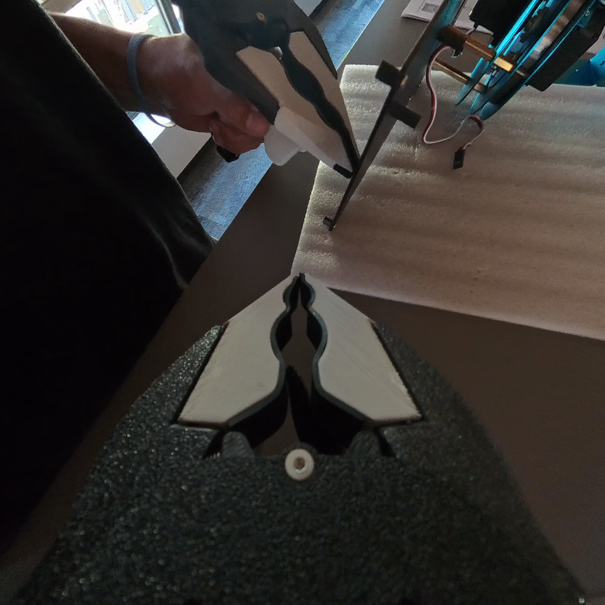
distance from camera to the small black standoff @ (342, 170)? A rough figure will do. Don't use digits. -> one hundred eighty-six millimetres
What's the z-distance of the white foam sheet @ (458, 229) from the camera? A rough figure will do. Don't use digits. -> two hundred fifteen millimetres
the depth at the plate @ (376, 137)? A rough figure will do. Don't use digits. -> one hundred thirty-two millimetres
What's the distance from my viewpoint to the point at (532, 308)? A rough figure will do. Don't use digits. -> one hundred ninety millimetres
